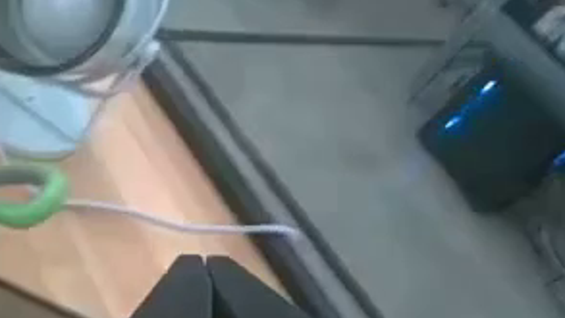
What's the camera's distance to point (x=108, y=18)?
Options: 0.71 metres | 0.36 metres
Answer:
0.36 metres
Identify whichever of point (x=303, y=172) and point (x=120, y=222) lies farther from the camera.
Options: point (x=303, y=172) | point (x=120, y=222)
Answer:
point (x=303, y=172)
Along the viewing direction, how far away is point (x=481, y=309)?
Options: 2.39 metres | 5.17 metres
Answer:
2.39 metres
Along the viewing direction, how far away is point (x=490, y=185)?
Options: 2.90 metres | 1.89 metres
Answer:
2.90 metres
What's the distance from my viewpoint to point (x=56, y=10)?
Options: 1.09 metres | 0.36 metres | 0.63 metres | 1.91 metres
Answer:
0.36 metres
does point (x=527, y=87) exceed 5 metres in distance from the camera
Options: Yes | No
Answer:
No
